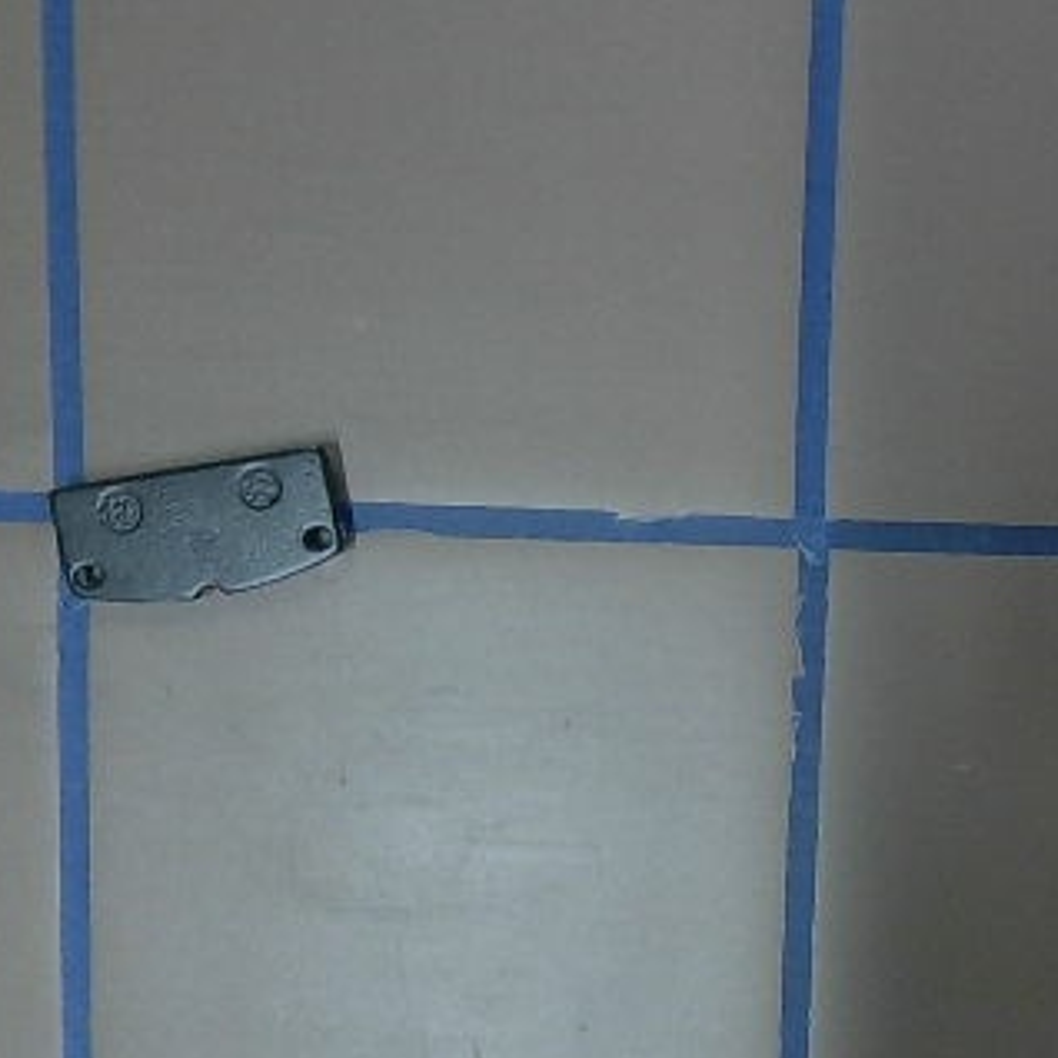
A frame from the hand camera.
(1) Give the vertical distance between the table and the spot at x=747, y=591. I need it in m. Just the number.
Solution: 0.000
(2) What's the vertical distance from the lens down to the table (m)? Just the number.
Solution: 0.500
